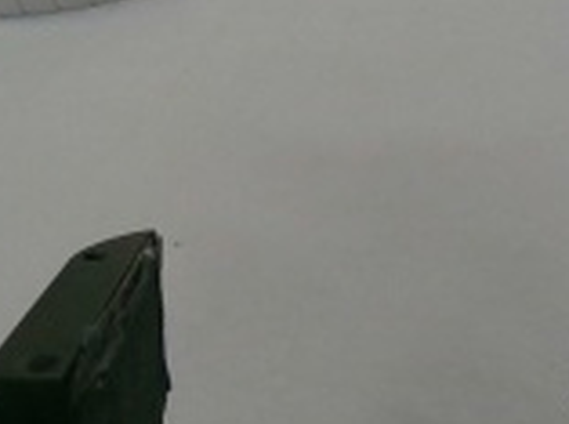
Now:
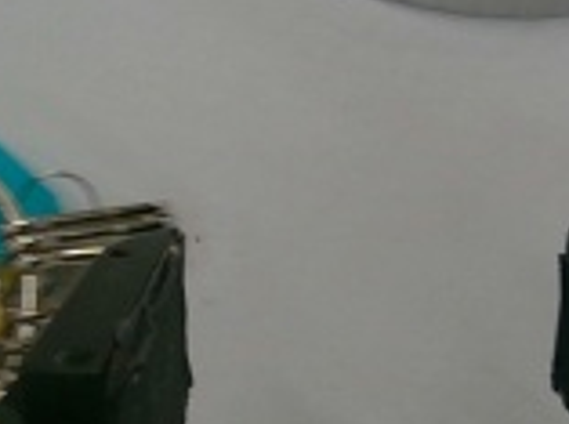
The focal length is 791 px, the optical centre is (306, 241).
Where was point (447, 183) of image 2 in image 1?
[22, 165]
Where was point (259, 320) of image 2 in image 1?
out of view
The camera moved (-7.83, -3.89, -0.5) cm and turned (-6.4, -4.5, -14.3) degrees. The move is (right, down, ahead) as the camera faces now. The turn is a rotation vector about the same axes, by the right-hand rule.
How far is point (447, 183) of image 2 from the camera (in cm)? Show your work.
In image 1: (22, 165)
Lens distortion: small
Corrected for the turn = (22, 165) rotated by (6.4, 4.5, 14.3) degrees = (123, 18)
Parallax in x = 123 − 447 = -324 px
Pixels from centre = 123 − 306 = -183 px
Depth = (focal length × move right − pixels from centre × move ahead) / parallax = (791 × (-7.83) − (-183) × (-0.5)) / (-324) = (-6193.53 − 91.5) / (-324) = -6285.03 / (-324) = 19.4 cm
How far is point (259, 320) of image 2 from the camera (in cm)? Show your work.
In image 1: out of view, so can't triangulate
Depth by eye ≈ 17.6 cm
